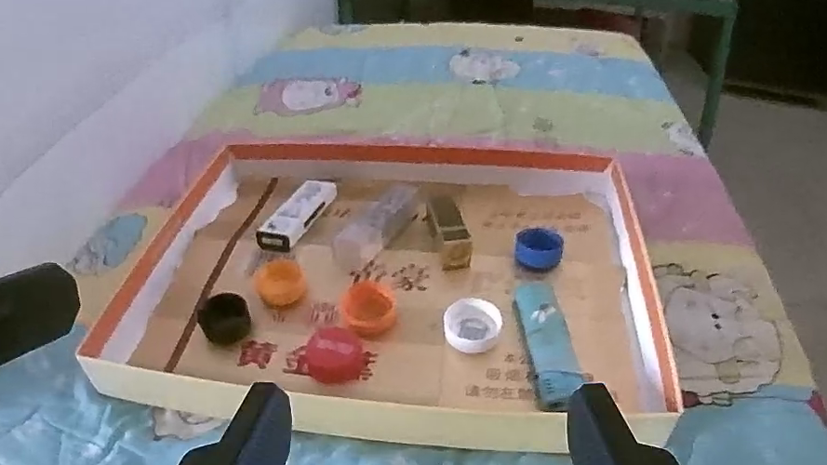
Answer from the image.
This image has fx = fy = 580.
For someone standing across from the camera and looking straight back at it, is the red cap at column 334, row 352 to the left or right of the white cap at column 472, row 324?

right

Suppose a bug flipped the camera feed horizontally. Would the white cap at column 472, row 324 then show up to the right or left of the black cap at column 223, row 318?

left

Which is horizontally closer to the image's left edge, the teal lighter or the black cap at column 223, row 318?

the black cap

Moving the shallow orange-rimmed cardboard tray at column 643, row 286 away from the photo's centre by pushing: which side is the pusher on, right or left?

left

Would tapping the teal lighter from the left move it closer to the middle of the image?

no

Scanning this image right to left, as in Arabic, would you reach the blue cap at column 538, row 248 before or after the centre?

before

